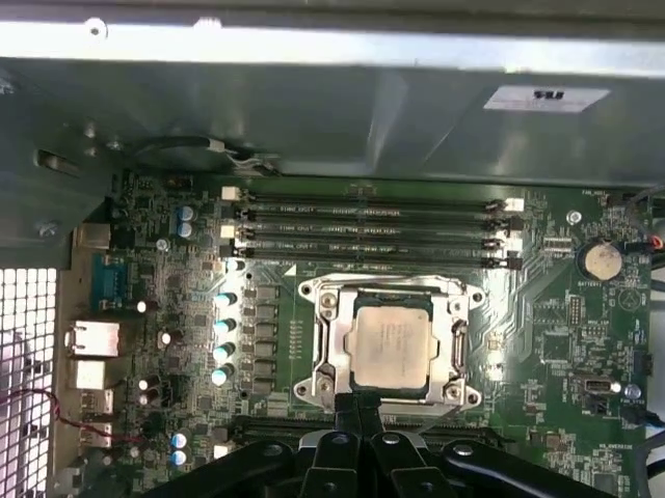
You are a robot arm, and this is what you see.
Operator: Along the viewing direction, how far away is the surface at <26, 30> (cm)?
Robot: Approximately 8.3 cm
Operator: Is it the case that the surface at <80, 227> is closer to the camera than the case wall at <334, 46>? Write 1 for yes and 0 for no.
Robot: 0
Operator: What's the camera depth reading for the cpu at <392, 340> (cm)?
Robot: Approximately 22.0 cm
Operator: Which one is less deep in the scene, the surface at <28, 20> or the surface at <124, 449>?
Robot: The surface at <28, 20>
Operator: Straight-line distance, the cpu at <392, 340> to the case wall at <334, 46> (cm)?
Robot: Approximately 16.7 cm
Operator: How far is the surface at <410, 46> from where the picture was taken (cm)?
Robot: Approximately 8.1 cm
